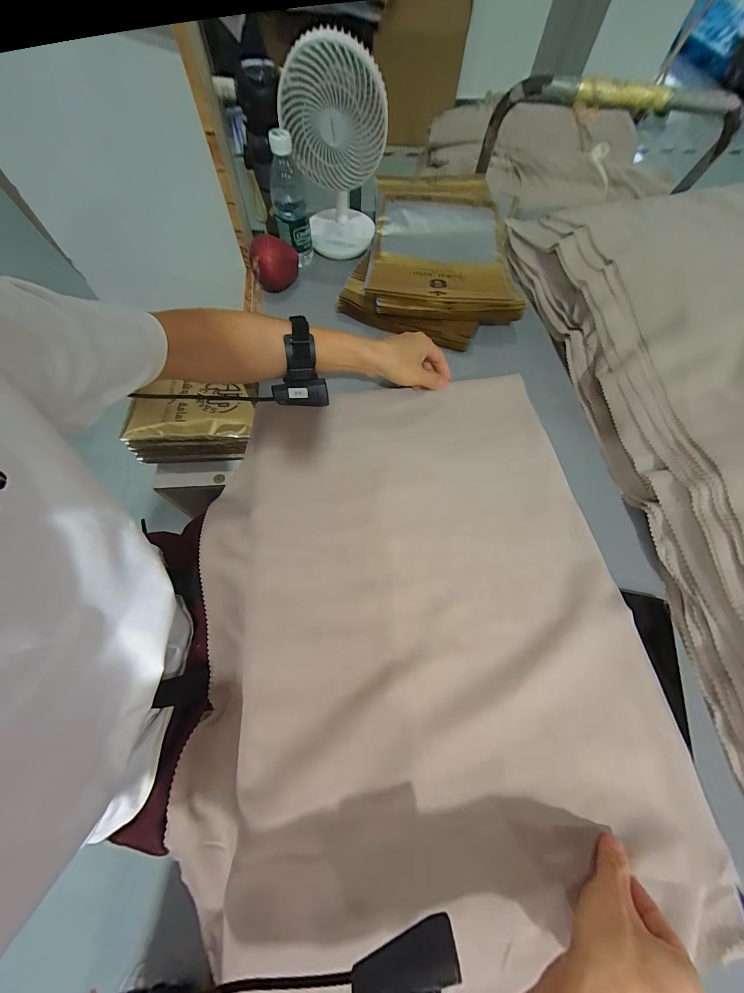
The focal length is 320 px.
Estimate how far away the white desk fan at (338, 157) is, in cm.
53.9
